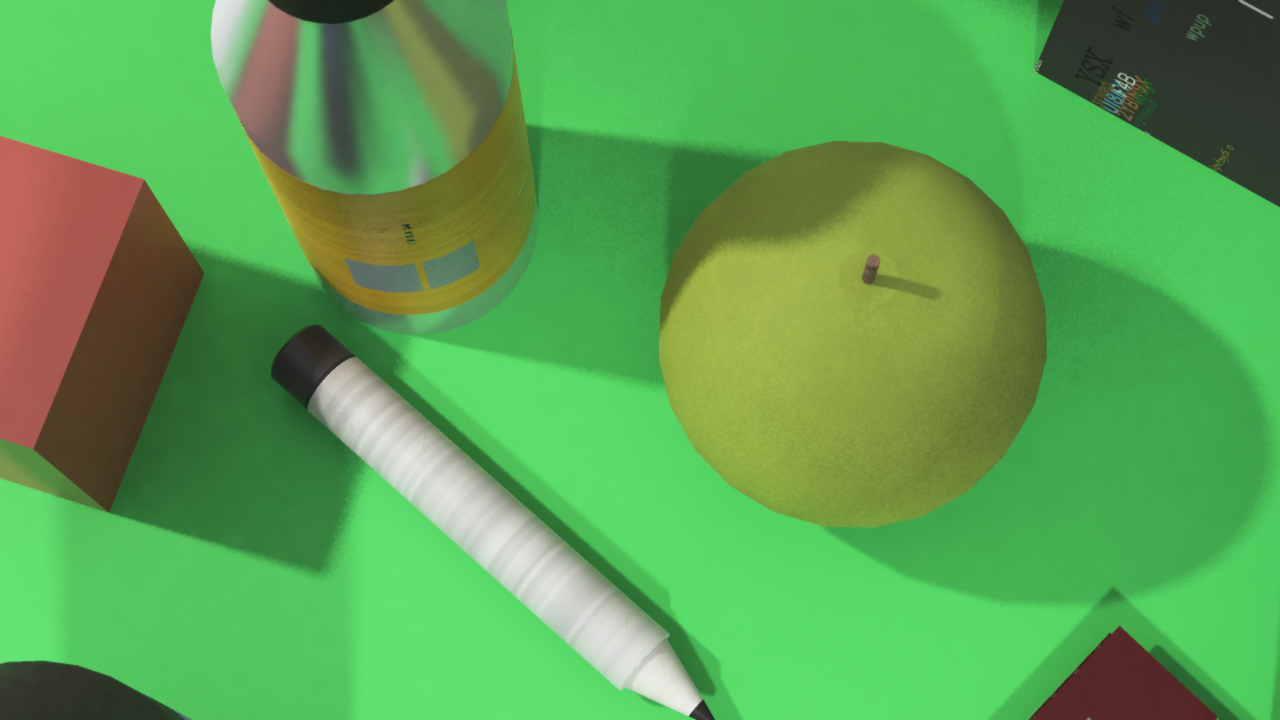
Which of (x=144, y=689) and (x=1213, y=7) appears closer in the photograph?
(x=1213, y=7)

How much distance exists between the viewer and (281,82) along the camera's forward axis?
0.360 m

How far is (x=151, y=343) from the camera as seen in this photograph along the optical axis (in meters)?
0.453

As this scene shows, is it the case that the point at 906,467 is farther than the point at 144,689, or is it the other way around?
the point at 144,689

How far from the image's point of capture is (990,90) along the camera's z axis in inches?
19.13

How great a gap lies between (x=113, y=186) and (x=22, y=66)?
0.290 feet

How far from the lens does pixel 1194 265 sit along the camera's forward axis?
1.554 ft

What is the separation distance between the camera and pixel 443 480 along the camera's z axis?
0.444 m

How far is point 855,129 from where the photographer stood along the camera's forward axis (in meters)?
0.483

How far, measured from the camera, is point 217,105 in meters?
0.486

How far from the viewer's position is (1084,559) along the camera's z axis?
1.492 ft

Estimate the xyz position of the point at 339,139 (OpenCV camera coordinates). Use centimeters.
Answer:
(-5.3, -3.9, 36.6)

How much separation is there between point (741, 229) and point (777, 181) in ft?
0.043

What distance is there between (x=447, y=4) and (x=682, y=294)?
0.277 feet

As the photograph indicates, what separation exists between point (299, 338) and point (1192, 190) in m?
0.206

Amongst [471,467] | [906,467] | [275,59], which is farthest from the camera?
[471,467]

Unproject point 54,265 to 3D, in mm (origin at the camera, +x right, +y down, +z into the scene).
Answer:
(-116, -19, 413)
